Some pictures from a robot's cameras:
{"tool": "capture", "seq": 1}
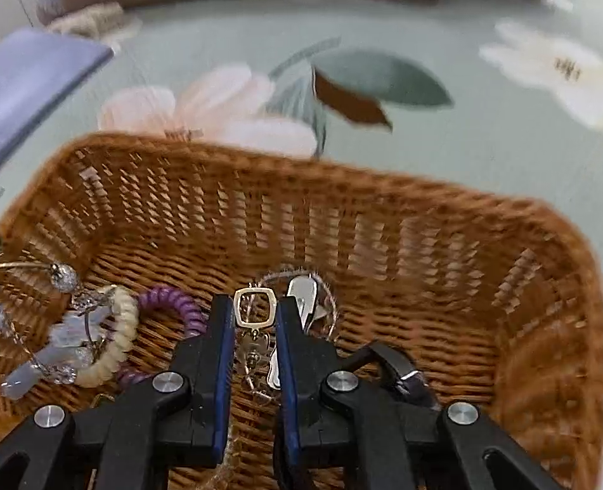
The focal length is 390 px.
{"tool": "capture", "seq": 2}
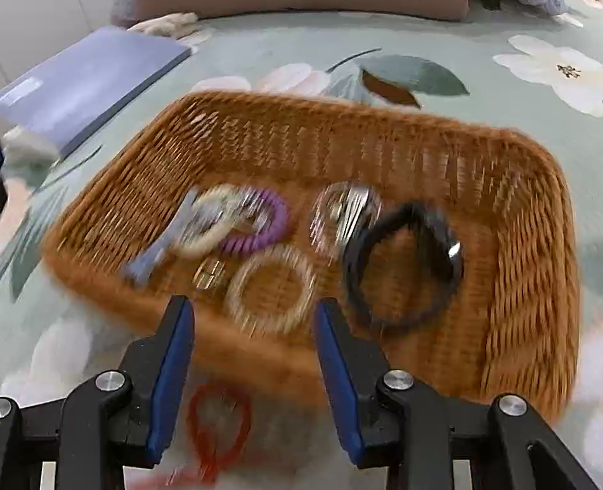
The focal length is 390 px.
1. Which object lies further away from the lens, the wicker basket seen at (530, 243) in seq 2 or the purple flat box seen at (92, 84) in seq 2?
purple flat box
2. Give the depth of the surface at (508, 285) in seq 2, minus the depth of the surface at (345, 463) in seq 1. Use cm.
12.4
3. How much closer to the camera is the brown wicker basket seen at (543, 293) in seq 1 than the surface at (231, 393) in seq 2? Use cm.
5.2
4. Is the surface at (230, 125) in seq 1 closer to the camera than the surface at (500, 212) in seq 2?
No
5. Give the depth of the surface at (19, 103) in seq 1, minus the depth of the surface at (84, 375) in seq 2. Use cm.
10.1
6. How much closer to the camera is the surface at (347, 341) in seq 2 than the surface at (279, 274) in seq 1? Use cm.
9.0
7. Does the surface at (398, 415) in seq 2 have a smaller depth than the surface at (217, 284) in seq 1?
Yes
